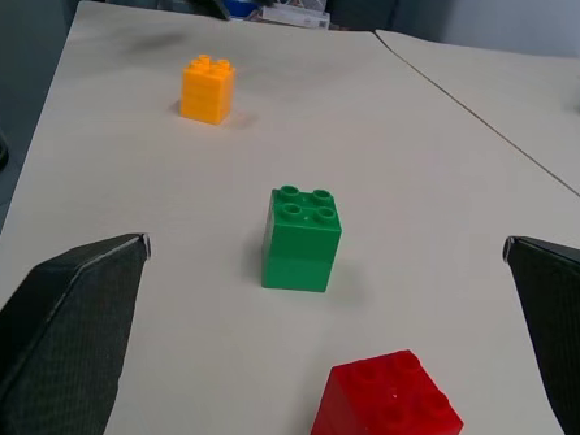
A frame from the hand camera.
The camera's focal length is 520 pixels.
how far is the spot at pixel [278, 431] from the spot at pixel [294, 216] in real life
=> 87 mm or so.
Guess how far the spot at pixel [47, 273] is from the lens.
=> Around 72 mm.
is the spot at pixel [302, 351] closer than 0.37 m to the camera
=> yes
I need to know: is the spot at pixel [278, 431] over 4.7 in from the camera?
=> yes
